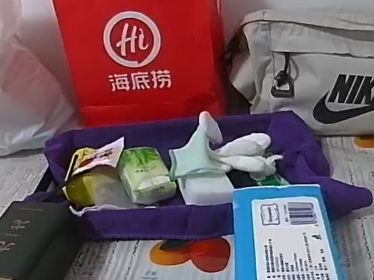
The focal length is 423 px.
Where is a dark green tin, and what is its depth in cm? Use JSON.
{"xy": [22, 259], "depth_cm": 36.1}
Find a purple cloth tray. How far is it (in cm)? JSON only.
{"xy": [159, 225], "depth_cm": 44.2}
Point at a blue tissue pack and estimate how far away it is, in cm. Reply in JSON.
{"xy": [288, 265], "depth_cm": 32.8}
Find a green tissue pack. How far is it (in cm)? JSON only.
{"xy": [145, 177], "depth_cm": 49.6}
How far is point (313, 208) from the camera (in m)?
0.380
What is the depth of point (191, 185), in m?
0.467
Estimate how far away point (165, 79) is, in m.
0.600
